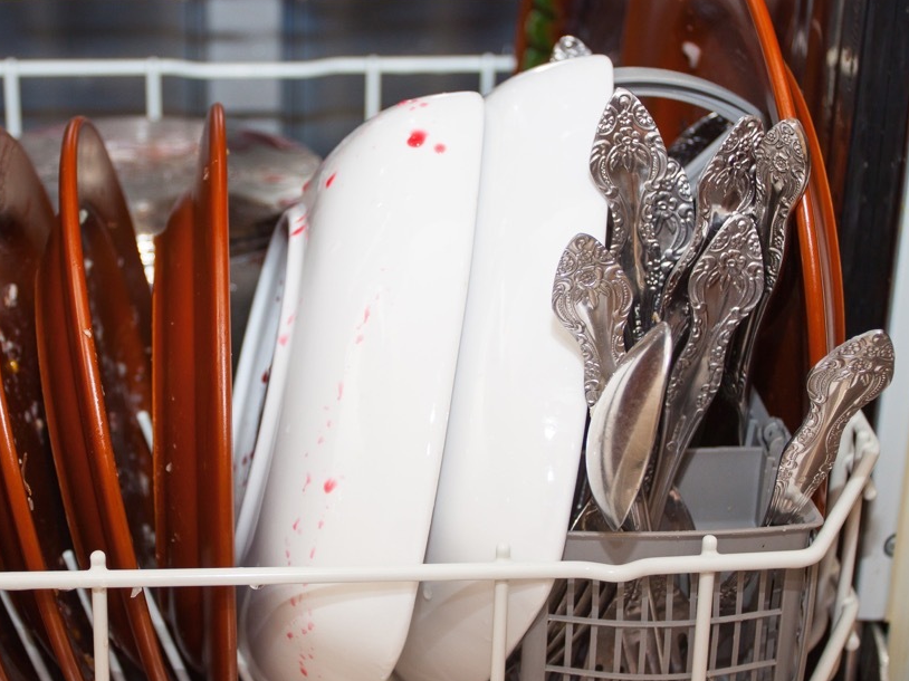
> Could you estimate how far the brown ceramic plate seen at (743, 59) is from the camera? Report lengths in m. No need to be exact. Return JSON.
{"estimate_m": 0.71}
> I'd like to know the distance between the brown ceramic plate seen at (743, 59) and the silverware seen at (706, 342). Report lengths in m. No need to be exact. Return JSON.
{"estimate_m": 0.13}
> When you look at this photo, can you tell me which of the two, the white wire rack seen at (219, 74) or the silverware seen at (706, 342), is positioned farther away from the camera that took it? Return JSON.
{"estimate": "white wire rack"}
